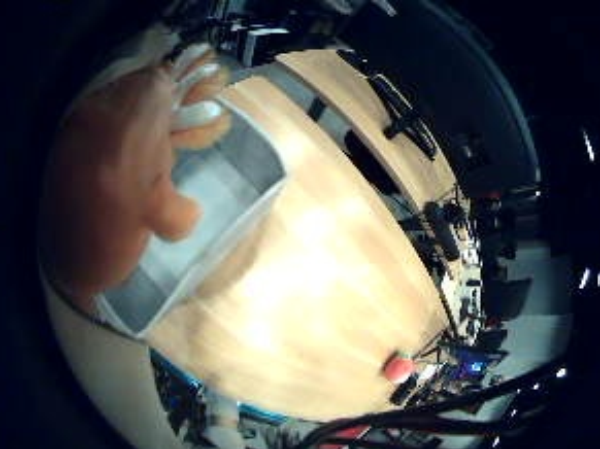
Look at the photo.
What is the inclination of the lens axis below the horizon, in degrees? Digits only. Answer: 72
